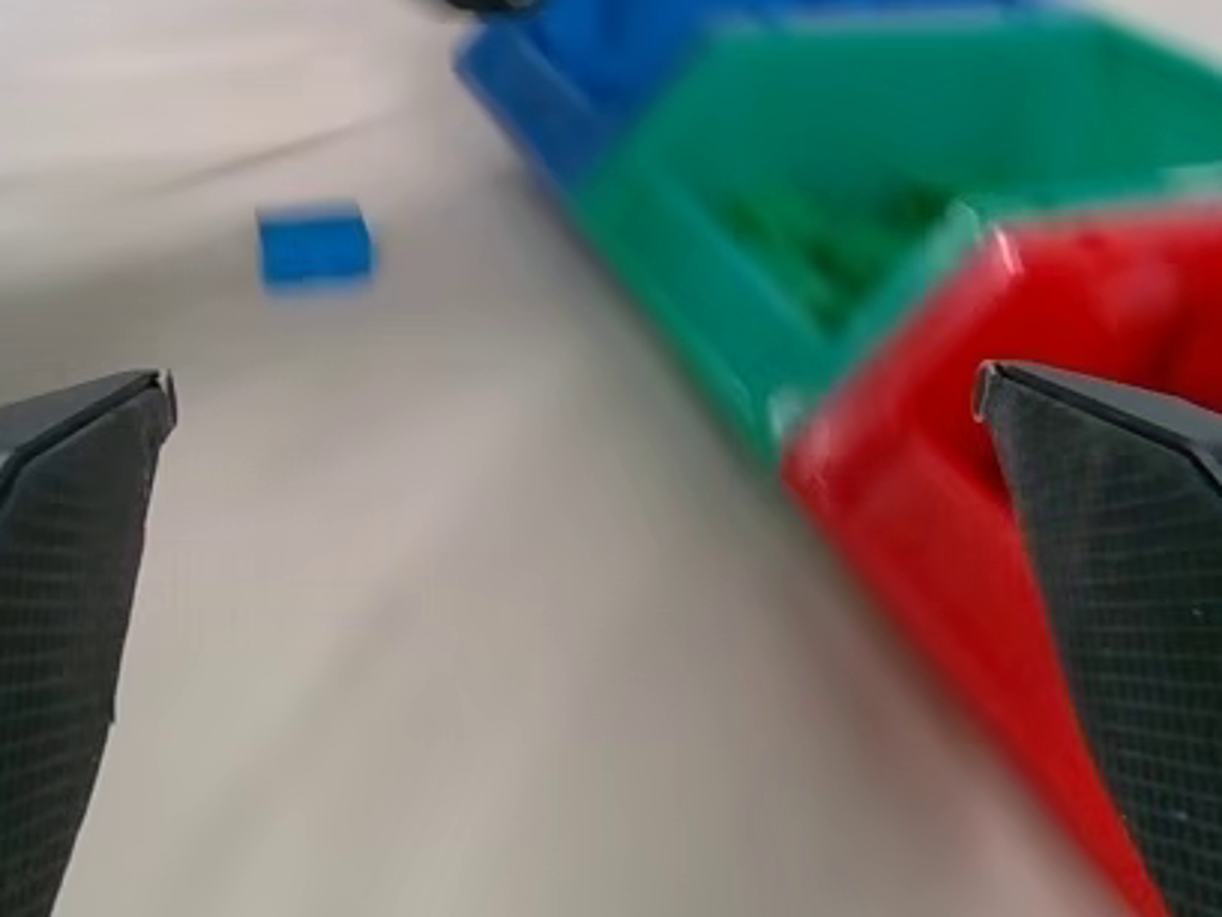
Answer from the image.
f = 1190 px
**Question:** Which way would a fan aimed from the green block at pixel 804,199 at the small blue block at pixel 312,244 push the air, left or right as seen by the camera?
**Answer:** left

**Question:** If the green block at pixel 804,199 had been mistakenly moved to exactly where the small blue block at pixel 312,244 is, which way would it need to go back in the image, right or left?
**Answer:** right

